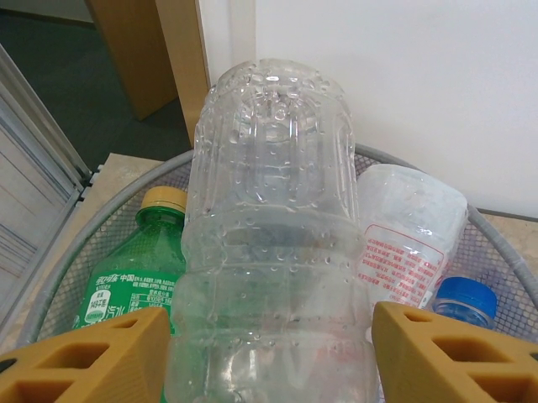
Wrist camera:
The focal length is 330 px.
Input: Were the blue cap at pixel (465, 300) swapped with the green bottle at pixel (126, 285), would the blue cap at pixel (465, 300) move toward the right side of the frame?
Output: no
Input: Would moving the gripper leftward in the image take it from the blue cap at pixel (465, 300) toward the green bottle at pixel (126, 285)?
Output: yes
